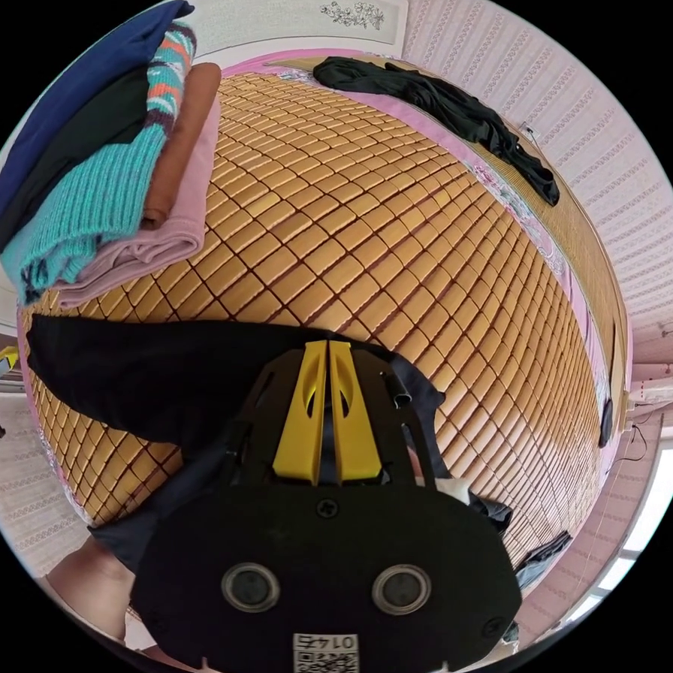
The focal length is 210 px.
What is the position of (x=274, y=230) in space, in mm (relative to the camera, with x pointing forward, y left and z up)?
(182, 59, 102)

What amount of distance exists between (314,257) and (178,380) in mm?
164

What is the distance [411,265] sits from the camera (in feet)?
0.663

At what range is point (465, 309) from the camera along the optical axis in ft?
0.670

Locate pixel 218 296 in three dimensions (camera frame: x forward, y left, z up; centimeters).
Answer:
(16.5, 10.3, 3.6)

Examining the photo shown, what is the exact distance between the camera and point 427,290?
0.202m

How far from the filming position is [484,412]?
0.191m

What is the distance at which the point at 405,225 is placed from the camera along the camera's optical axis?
8.23 inches

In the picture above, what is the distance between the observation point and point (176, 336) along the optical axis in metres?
0.151

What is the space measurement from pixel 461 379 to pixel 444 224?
185mm

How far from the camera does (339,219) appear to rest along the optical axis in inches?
7.63

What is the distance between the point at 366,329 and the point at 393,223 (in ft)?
0.404

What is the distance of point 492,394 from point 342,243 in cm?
23.0

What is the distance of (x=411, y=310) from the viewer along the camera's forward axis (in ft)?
0.635

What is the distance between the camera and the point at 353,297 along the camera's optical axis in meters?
0.184

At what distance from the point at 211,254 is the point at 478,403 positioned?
0.314 meters

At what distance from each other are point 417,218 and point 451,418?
0.730 feet

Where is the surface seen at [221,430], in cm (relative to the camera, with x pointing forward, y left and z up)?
(14.7, 9.4, -7.8)

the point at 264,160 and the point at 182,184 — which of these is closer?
the point at 182,184

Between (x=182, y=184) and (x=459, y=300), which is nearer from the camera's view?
(x=182, y=184)
